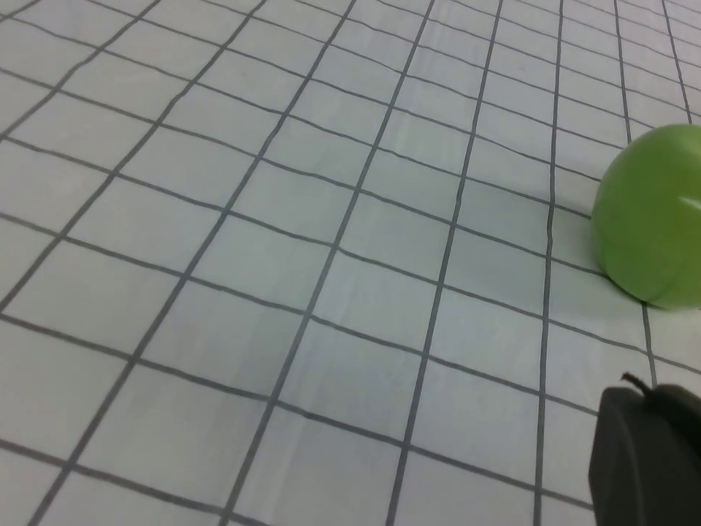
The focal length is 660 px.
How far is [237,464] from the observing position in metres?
0.205

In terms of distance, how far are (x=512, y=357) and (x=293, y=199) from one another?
11.5cm

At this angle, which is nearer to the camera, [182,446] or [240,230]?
[182,446]

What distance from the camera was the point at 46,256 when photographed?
243 mm

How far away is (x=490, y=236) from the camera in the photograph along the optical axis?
0.304 metres

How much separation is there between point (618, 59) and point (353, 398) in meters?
0.359

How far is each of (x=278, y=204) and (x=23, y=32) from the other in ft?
0.509

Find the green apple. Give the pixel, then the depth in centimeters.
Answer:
[689,215], 25.5 centimeters

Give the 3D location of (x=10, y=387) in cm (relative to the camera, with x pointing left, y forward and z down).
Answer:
(10.3, 20.7, 3.8)

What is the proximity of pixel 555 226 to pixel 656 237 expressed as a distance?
6.1cm

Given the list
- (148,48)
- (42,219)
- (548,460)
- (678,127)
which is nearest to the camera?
(548,460)

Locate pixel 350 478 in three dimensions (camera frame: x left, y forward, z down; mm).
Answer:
(0, 210, 69)

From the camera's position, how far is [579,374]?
0.851 feet

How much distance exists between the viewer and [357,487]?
0.208 m

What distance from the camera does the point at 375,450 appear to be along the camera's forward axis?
0.218 m

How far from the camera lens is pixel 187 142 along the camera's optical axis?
0.300m

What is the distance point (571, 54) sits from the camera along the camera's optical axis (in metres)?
0.453

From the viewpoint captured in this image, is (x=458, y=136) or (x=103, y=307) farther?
(x=458, y=136)
